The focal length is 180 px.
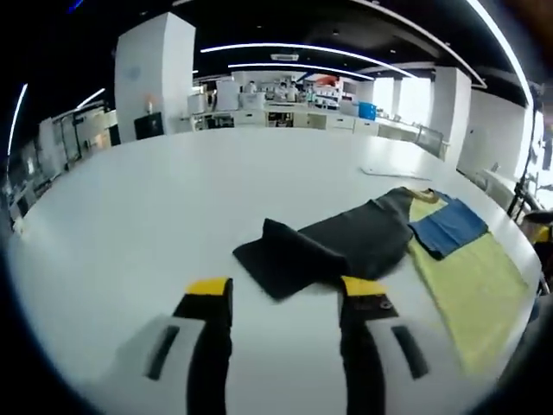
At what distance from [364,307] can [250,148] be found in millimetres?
599

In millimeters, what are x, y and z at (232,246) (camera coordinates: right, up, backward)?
(-70, -56, -236)

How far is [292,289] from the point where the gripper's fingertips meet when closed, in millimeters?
70

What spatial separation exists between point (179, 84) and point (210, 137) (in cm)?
218.2

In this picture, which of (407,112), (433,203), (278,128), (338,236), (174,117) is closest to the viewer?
(338,236)

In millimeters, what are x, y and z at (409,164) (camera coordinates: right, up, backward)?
(485, 157, -573)

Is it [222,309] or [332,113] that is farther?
[332,113]

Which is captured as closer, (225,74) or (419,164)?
(419,164)

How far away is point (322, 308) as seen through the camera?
0.163m

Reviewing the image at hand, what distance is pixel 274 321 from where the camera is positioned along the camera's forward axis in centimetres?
15.1

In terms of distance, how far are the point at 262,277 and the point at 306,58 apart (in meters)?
6.475

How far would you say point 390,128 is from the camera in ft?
7.712

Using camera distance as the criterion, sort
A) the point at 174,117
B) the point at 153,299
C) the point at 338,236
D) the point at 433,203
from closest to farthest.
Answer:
the point at 153,299 < the point at 338,236 < the point at 433,203 < the point at 174,117

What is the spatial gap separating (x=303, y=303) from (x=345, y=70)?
7.017 m

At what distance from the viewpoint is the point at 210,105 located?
7.081ft

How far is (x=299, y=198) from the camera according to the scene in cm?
33.9

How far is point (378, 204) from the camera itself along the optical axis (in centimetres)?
31.4

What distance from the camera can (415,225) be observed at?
0.257 meters

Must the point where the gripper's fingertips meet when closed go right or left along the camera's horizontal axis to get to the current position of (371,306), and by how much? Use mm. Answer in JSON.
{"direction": "right", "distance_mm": 47}

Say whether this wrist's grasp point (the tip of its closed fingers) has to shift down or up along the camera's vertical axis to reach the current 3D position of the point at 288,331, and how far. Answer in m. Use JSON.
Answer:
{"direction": "down", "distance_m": 0.067}

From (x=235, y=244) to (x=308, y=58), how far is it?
21.166 feet

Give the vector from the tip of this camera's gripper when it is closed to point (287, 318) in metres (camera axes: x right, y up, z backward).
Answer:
(0.006, -0.060, -0.029)

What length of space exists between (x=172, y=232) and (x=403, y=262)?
0.351m

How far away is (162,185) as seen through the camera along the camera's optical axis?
37.6cm

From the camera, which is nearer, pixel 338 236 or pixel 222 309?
pixel 222 309

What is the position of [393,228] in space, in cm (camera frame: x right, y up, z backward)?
(17.2, -3.6, -24.8)

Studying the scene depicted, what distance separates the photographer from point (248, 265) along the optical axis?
205mm
